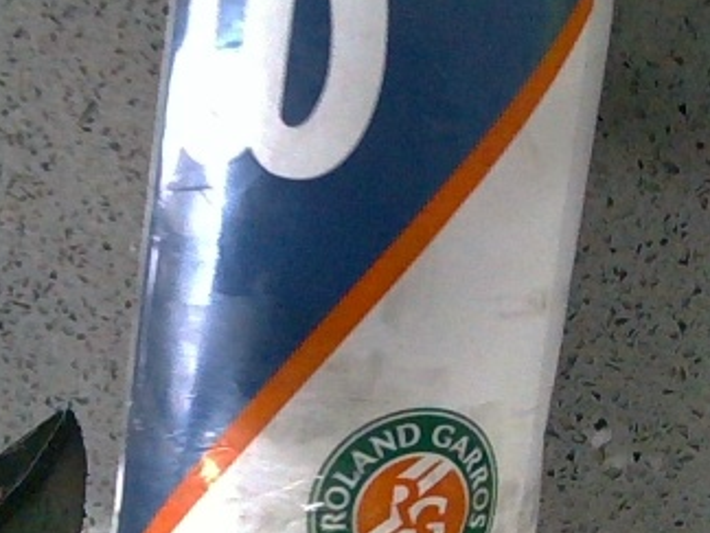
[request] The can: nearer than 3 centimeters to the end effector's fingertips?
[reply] Yes.
